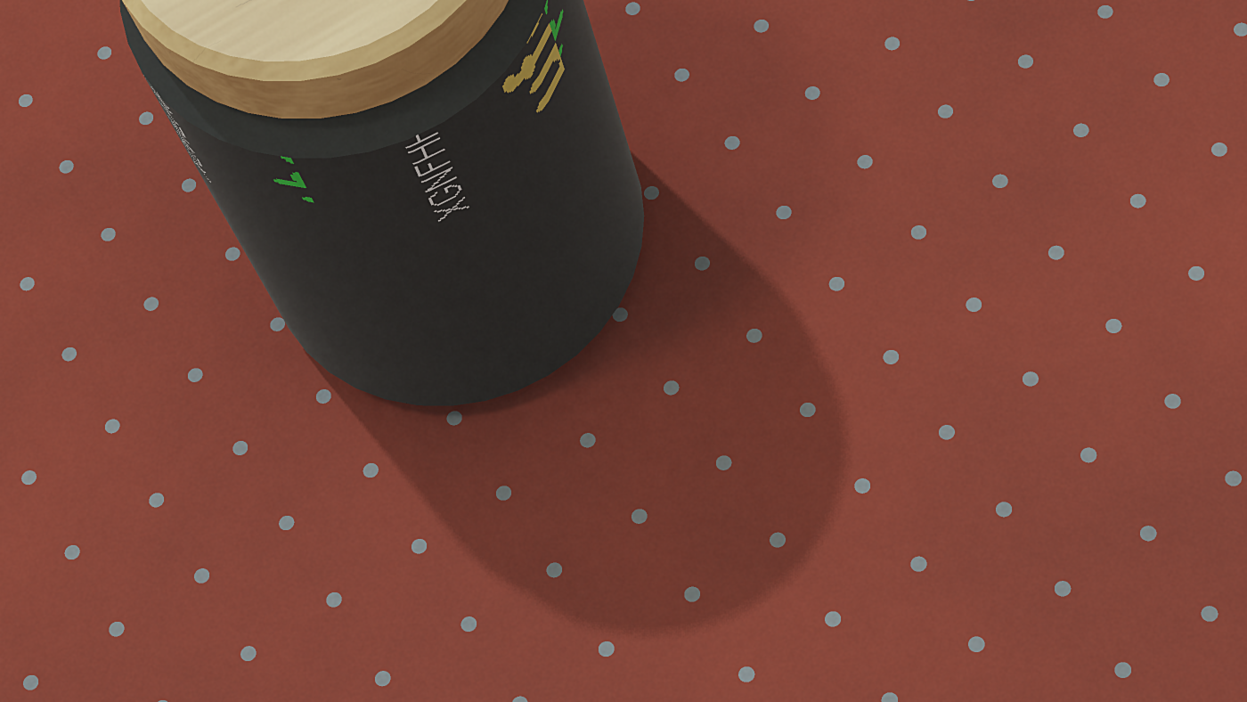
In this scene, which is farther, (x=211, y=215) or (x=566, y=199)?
(x=211, y=215)

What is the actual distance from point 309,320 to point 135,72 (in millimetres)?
85

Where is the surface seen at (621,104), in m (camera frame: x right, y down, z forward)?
(0.000, -0.043, 0.572)

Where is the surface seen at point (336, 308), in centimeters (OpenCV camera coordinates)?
(-4.6, -0.7, 51.6)

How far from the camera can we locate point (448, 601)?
538mm

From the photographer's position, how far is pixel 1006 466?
1.751 ft

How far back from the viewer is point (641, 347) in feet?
1.812

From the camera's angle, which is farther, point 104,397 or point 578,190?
point 104,397

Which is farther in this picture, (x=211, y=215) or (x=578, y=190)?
(x=211, y=215)

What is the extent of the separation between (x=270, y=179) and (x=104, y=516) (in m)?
0.102

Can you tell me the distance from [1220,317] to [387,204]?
0.483 feet

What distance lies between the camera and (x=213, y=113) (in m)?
0.468

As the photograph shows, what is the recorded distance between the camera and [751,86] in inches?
22.44

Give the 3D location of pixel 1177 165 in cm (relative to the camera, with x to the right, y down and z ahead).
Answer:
(9.4, -3.2, 55.2)

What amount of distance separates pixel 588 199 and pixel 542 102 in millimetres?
36

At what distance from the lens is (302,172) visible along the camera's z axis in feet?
1.542

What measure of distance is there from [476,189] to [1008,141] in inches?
4.54

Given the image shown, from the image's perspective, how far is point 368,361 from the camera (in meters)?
0.534

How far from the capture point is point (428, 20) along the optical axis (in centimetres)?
45.0

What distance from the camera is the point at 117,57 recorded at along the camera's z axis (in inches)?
23.29
